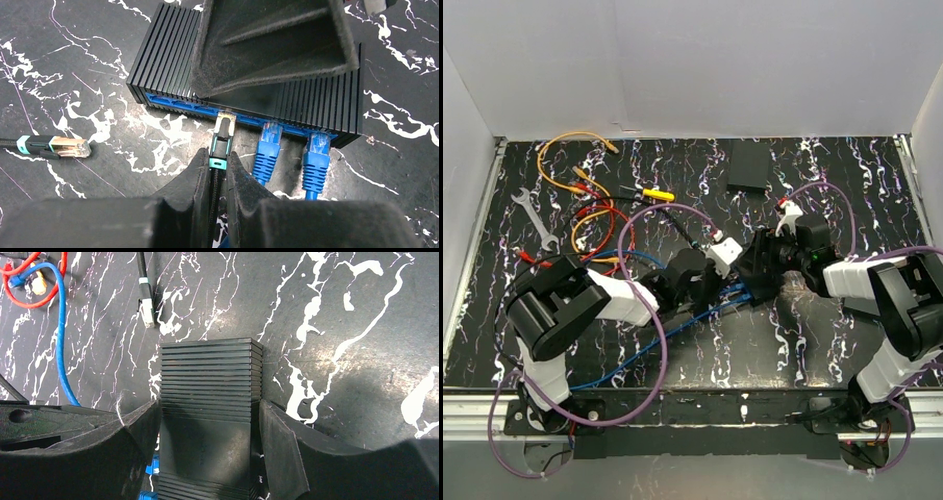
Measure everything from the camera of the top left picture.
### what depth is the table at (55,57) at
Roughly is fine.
roughly 19 cm

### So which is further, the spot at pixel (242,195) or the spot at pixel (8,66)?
the spot at pixel (8,66)

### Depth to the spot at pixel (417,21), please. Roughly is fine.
roughly 19 cm

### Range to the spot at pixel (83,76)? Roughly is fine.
roughly 18 cm

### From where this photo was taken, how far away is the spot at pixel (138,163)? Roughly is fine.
roughly 17 cm

